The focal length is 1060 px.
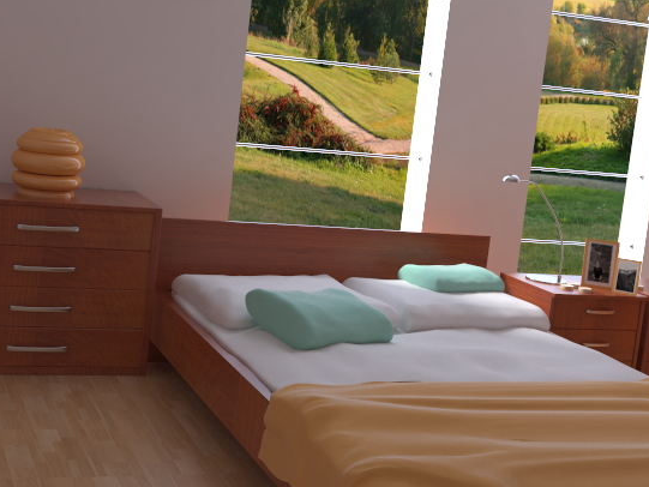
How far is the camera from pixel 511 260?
4905 mm

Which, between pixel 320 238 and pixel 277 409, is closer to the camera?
pixel 277 409

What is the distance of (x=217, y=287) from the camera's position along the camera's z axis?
3.69 m

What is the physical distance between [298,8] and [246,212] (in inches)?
51.1

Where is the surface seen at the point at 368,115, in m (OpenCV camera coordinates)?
(0.28, -0.81, 6.72)

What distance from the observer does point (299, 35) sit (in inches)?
256

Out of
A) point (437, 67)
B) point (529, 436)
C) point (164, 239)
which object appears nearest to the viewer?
point (529, 436)

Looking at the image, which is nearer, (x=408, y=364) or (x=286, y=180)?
(x=408, y=364)

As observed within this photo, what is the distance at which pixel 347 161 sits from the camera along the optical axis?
6740mm

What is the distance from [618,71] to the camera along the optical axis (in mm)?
6894

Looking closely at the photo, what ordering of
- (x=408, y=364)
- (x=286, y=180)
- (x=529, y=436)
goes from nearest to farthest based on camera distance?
(x=529, y=436)
(x=408, y=364)
(x=286, y=180)

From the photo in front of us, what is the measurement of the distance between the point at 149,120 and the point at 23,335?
986mm

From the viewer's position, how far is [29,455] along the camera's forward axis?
3012 mm

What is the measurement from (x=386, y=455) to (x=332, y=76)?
4.40m

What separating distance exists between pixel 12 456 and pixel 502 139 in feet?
8.72

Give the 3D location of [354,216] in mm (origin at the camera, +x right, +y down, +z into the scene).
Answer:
(188, -174, 6819)

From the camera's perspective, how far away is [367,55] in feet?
21.8

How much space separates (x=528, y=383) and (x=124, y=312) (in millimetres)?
1469

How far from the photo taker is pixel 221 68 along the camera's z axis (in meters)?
4.20

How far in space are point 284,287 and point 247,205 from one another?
2799 millimetres

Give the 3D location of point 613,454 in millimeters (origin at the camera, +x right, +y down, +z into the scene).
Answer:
(689, 501, 2656)

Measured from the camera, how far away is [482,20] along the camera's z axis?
15.1ft
